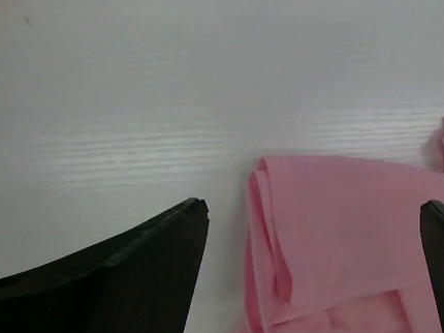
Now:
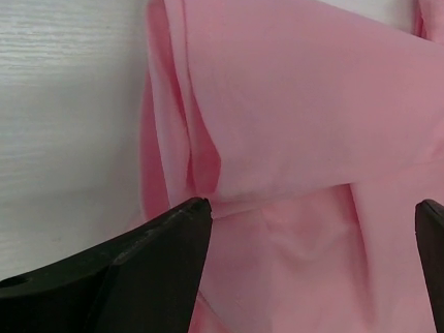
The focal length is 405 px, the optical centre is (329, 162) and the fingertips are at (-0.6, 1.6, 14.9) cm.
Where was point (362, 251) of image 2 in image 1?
out of view
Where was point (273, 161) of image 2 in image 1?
[332, 276]
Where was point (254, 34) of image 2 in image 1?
[315, 189]
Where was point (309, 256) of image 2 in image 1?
out of view
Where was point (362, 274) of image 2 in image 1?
out of view
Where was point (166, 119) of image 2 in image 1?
[259, 255]
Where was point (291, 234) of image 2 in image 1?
[353, 330]
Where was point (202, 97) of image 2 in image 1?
[281, 237]
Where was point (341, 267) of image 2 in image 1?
out of view
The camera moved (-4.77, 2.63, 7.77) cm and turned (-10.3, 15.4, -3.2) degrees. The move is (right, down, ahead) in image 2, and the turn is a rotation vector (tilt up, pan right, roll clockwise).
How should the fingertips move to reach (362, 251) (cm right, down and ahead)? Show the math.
In image 1: out of view, so can't triangulate
Depth by eye ≈ 24.8 cm
Right of the camera = (x - centre x) * depth / focal length = (362 - 329) * 24.8 / 405 = 2.0 cm
Down from the camera = (y - centre y) * depth / focal length = (251 - 162) * 24.8 / 405 = 5.4 cm
Offset = (right, down, depth) - fingertips = (2.0, 5.4, 24.8) - (-0.6, 1.6, 14.9) = (2.6, 3.8, 9.9) cm
Between the fingers? no
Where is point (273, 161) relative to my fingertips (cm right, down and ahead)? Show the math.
In image 1: (332, 276)
Lens distortion: small
Without the rotation = (332, 276) rotated by (10.3, -15.4, 3.2) degrees = (218, 200)
Shift in x = 218 - 273 = -55 px
Pixels from centre = 218 - 329 = -111 px
Depth = (focal length * move right - pixels from centre * move ahead) / shift = (405 * (-4.77) - (-111) * 7.77) / (-55) = (-1931.85 - (-862.47)) / (-55) = -1069.38 / (-55) = 19.4 cm
Right of the camera = (x - centre x) * depth / focal length = (273 - 329) * 19.4 / 405 = -2.7 cm
Down from the camera = (y - centre y) * depth / focal length = (161 - 162) * 19.4 / 405 = 0.0 cm
Offset = (right, down, depth) - fingertips = (-2.7, 0.0, 19.4) - (-0.6, 1.6, 14.9) = (-2.1, -1.6, 4.5) cm
Between the fingers? no
